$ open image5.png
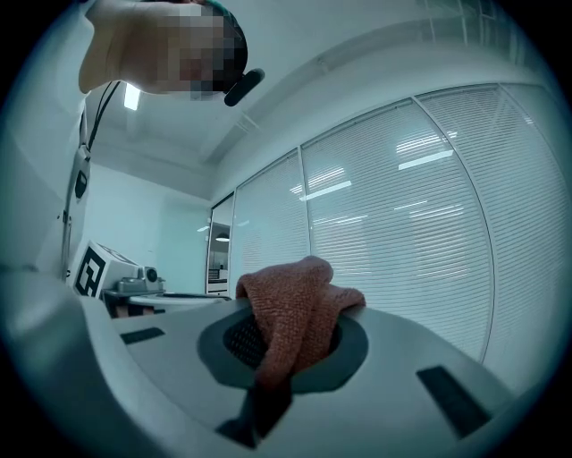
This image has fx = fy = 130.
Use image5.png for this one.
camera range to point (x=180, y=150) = 2.03 m
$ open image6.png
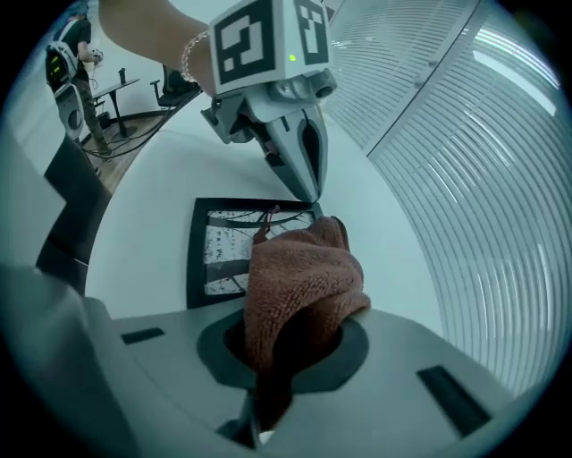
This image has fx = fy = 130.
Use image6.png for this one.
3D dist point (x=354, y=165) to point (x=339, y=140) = 0.15 m
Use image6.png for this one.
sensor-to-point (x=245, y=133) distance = 0.12 m
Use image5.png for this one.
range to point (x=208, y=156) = 2.25 m
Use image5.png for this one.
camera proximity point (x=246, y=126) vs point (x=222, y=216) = point (x=246, y=126)
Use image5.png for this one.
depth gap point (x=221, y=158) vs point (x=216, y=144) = 0.37 m
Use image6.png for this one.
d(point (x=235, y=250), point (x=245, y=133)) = 0.12 m
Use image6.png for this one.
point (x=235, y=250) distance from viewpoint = 0.13 m
